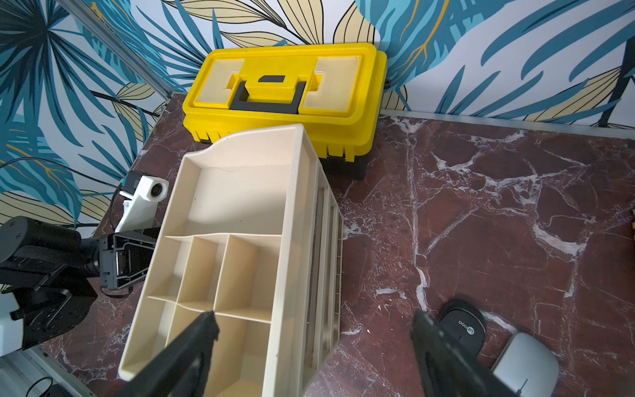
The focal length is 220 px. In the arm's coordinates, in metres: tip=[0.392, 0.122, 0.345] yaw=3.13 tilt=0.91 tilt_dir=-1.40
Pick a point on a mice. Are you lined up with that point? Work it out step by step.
Mice: pixel (526, 368)
Going straight down, the gripper lands at: (354, 309)
Gap right in the image ≈ 0.224 m
Gap up in the image ≈ -0.062 m
Image right, in the arm's axes = (cos(yaw), sin(yaw)) = (cos(3.13), sin(3.13)) = (-1.000, 0.012)
Image up, in the arm's axes = (-sin(yaw), cos(yaw)) = (-0.012, -1.000)
Move = gap right × image right + gap up × image up = 0.224 × (-1.000, 0.012) + (-0.062) × (-0.012, -1.000) = (-0.223, 0.065) m
New position = tip + move = (0.392, 0.122) + (-0.223, 0.065) = (0.169, 0.187) m
Distance to move = √((-0.223)² + 0.065²) = 0.232 m
Lined up (within 0.02 m)? 0.232 ≥ 0.02, so no
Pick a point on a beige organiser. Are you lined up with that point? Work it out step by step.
Beige organiser: pixel (248, 257)
Going straight down, the gripper lands at: (354, 309)
Gap right in the image ≈ -0.083 m
Gap up in the image ≈ 0.043 m
Image right, in the arm's axes = (cos(yaw), sin(yaw)) = (cos(3.13), sin(3.13)) = (-1.000, 0.012)
Image up, in the arm's axes = (-sin(yaw), cos(yaw)) = (-0.012, -1.000)
Move = gap right × image right + gap up × image up = -0.083 × (-1.000, 0.012) + 0.043 × (-0.012, -1.000) = (0.082, -0.044) m
New position = tip + move = (0.392, 0.122) + (0.082, -0.044) = (0.474, 0.078) m
Distance to move = √(0.082² + (-0.044)²) = 0.093 m
Lined up (within 0.02 m)? 0.093 ≥ 0.02, so no
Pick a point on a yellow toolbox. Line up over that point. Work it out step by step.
Yellow toolbox: pixel (316, 86)
Going straight down, the gripper lands at: (354, 309)
Gap right in the image ≈ -0.030 m
Gap up in the image ≈ 0.299 m
Image right, in the arm's axes = (cos(yaw), sin(yaw)) = (cos(3.13), sin(3.13)) = (-1.000, 0.012)
Image up, in the arm's axes = (-sin(yaw), cos(yaw)) = (-0.012, -1.000)
Move = gap right × image right + gap up × image up = -0.030 × (-1.000, 0.012) + 0.299 × (-0.012, -1.000) = (0.026, -0.299) m
New position = tip + move = (0.392, 0.122) + (0.026, -0.299) = (0.418, -0.177) m
Distance to move = √(0.026² + (-0.299)²) = 0.300 m
Lined up before the move (within 0.02 m)? 0.300 ≥ 0.02, so no
